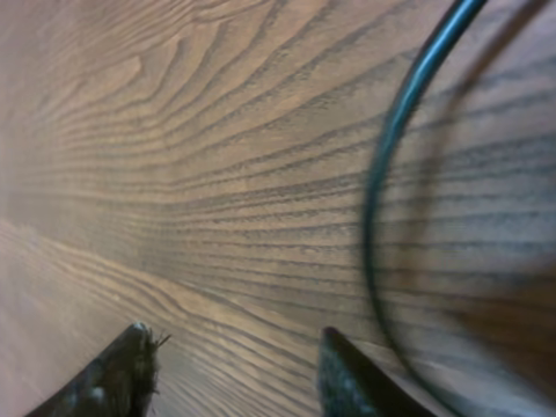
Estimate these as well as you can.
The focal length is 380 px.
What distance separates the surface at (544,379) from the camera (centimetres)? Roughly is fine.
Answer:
10 cm
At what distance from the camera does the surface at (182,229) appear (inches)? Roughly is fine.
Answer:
7 in
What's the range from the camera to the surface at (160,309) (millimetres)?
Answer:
205 mm
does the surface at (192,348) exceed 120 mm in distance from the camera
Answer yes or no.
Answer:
yes
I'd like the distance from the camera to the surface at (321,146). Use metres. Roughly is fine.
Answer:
0.13 m
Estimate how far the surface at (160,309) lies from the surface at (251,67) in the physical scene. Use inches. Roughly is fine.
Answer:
5 in
